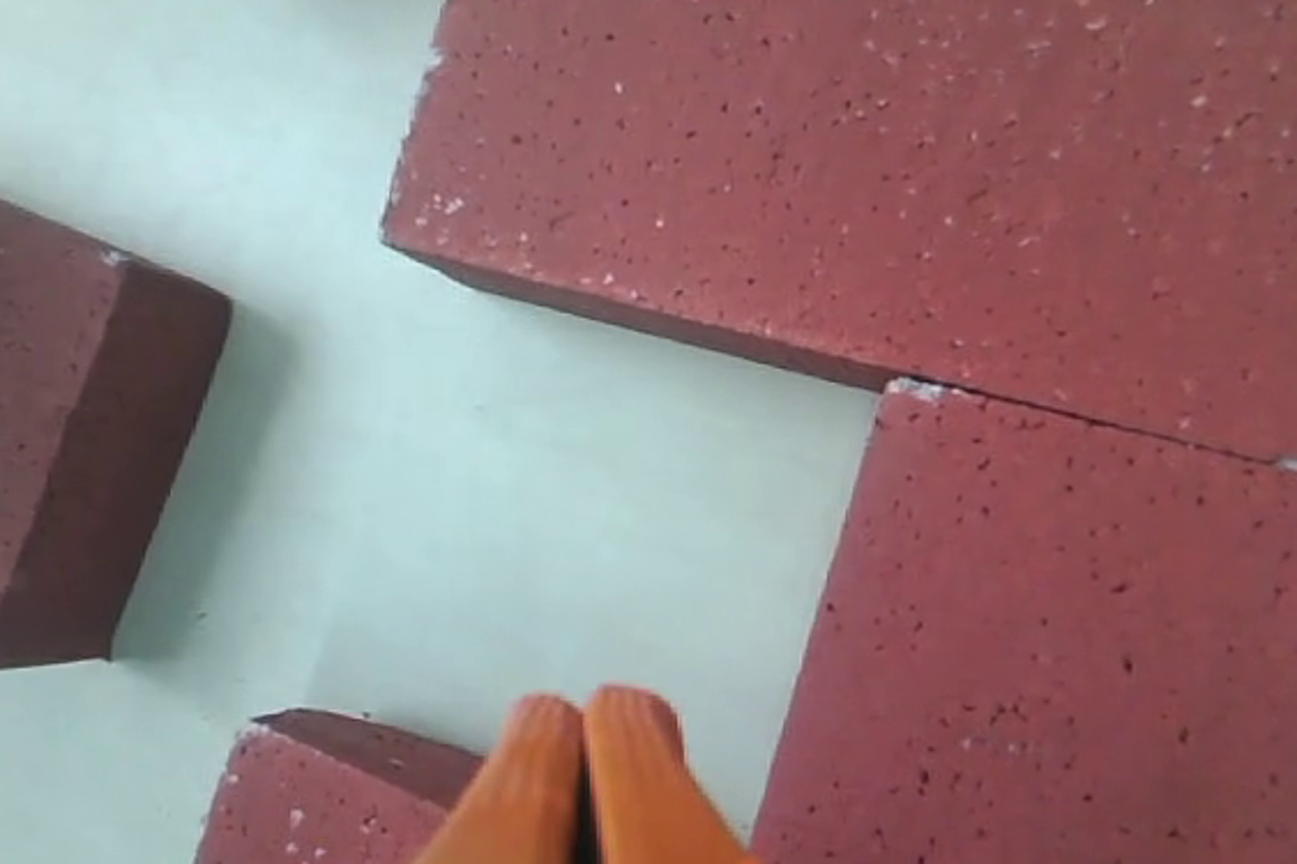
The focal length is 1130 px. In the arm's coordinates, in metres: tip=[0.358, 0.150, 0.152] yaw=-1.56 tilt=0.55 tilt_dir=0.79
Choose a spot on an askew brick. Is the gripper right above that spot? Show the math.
Askew brick: pixel (35, 362)
Spot straight below the gripper: (809, 656)
Error right in the image ≈ -0.207 m
Error up in the image ≈ 0.064 m
Image right, in the arm's axes = (cos(yaw), sin(yaw)) = (cos(-1.56), sin(-1.56)) = (0.011, -1.000)
Image up, in the arm's axes = (-sin(yaw), cos(yaw)) = (1.000, 0.011)
Move = error right × image right + error up × image up = -0.207 × (0.011, -1.000) + 0.064 × (1.000, 0.011) = (0.062, 0.208) m
Target = tip + move = (0.358, 0.150) + (0.062, 0.208) = (0.420, 0.358) m
Distance to move = √(0.062² + 0.208²) = 0.217 m
Lined up (within 0.02 m)? 0.217 ≥ 0.02, so no
